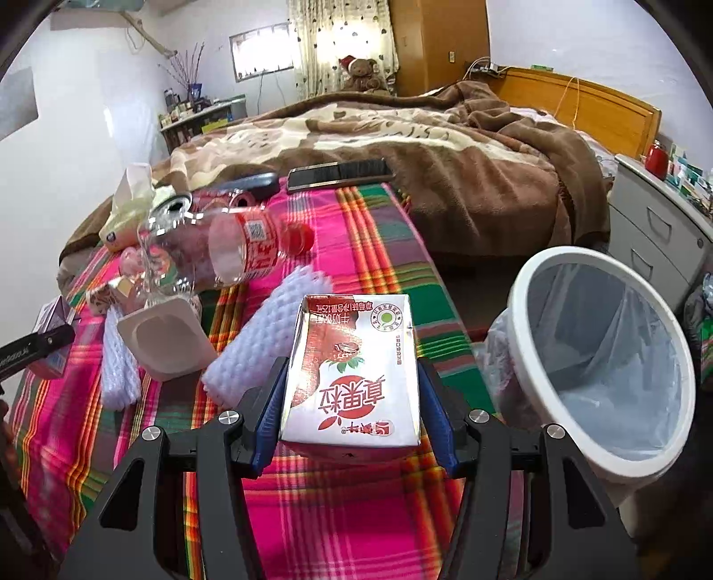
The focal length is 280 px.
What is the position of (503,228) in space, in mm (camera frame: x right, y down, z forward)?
(361, -162, 558)

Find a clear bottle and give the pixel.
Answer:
(250, 250)

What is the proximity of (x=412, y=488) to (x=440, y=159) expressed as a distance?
0.635 metres

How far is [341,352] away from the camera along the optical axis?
10.3cm

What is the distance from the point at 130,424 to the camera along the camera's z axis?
14.1 centimetres

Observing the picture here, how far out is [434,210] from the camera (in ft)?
1.766

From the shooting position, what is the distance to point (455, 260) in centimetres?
60.6

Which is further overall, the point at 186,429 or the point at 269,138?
the point at 269,138

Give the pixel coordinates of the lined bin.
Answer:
(597,357)

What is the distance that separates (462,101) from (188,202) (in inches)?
60.45

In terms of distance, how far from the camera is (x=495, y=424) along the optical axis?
0.068 m

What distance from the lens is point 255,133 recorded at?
40.20 inches

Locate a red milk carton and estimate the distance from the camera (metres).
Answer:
(352, 370), 0.098 metres

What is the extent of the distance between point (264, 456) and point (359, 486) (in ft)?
0.241

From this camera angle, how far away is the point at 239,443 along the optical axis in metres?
0.068

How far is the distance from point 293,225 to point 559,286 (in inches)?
11.06

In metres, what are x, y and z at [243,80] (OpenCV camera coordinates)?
(-0.953, -1.962, 1.781)

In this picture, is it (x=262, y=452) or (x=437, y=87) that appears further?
(x=437, y=87)

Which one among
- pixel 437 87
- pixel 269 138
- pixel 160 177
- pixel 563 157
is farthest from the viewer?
pixel 437 87

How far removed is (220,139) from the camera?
1.101 meters
